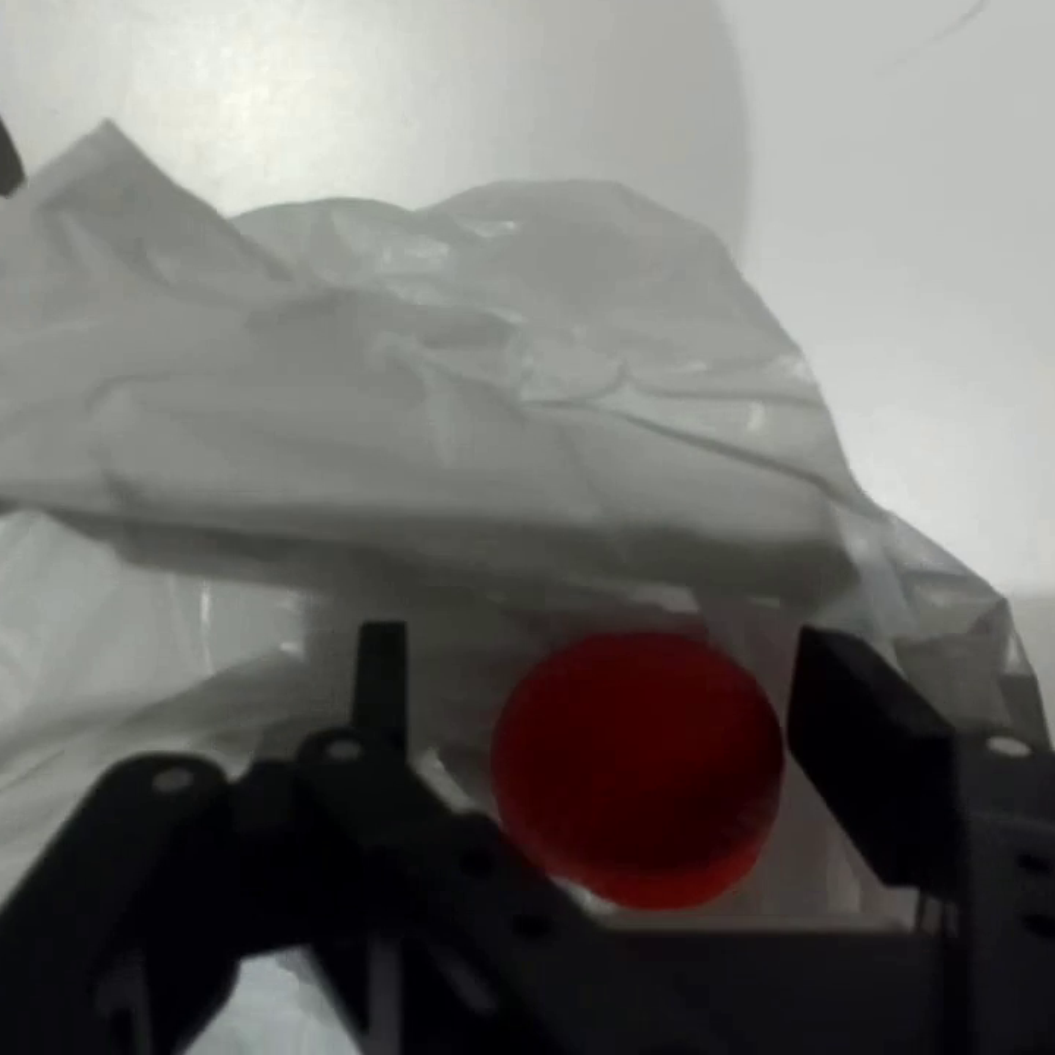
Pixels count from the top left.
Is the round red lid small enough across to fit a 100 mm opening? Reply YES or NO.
YES.
